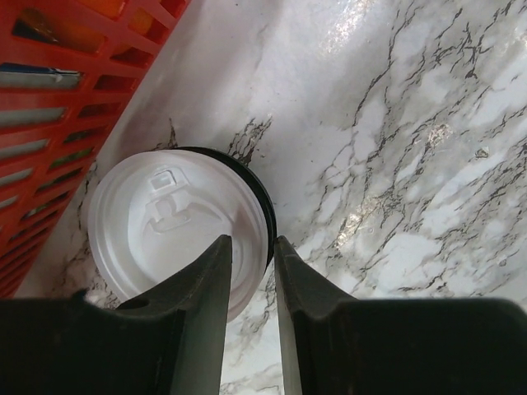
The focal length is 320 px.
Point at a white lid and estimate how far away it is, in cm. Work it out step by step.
Pixel: (161, 206)
Edge pixels: (89, 214), (267, 245)
Size in the image = sqrt((267 - 89)**2 + (245 - 214)**2) = 181 px
Real size ~ 9.3 cm
Depth = focal length * real size / size in the image = 320 * 9.3 / 181 = 16.4 cm
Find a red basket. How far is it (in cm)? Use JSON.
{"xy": [41, 178], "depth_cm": 13.8}
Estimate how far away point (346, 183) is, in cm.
18.8
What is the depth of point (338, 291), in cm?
8.1
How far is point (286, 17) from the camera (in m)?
0.165
